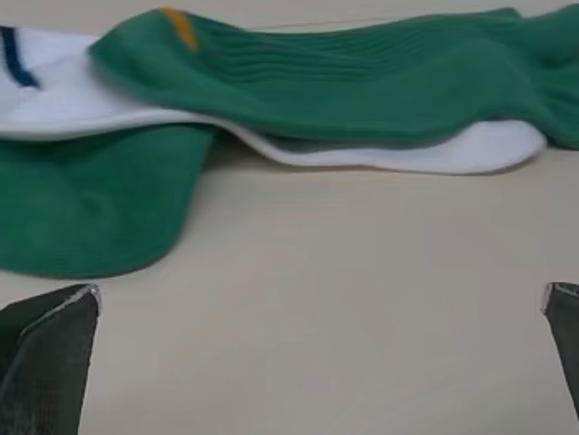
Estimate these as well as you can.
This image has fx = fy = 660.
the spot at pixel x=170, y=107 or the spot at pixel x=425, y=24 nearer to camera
The spot at pixel x=170, y=107.
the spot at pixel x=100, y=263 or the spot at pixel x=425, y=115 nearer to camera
The spot at pixel x=100, y=263.
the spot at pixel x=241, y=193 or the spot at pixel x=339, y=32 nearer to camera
The spot at pixel x=241, y=193.
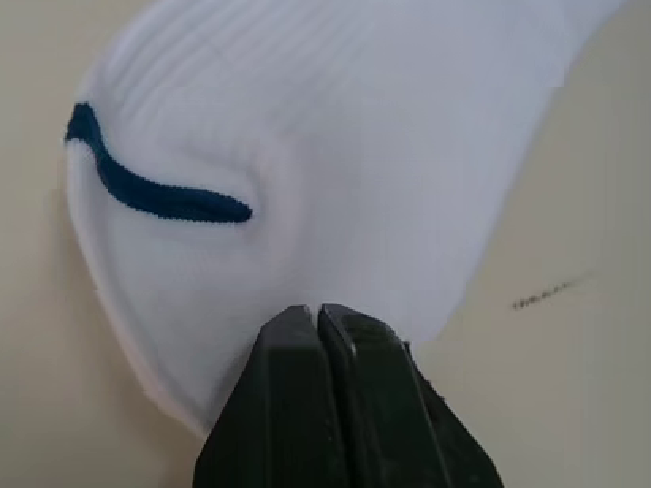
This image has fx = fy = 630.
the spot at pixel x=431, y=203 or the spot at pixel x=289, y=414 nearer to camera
The spot at pixel x=289, y=414.
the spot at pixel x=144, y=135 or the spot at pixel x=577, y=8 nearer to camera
The spot at pixel x=144, y=135.
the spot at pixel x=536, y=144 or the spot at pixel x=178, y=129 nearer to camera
The spot at pixel x=178, y=129.
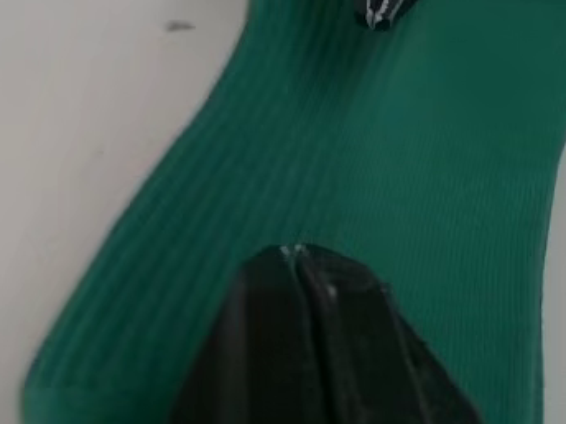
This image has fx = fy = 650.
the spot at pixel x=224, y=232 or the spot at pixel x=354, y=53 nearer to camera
The spot at pixel x=224, y=232.
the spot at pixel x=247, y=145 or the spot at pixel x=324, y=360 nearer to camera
The spot at pixel x=324, y=360.
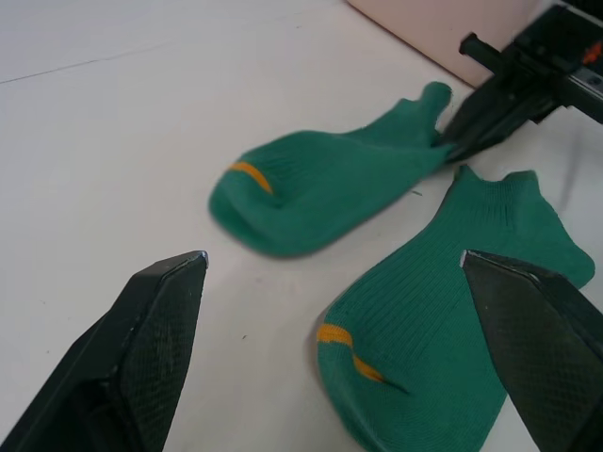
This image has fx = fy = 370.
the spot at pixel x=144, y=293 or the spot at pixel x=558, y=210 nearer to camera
The spot at pixel x=144, y=293.
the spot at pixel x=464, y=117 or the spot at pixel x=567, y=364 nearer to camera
The spot at pixel x=567, y=364.
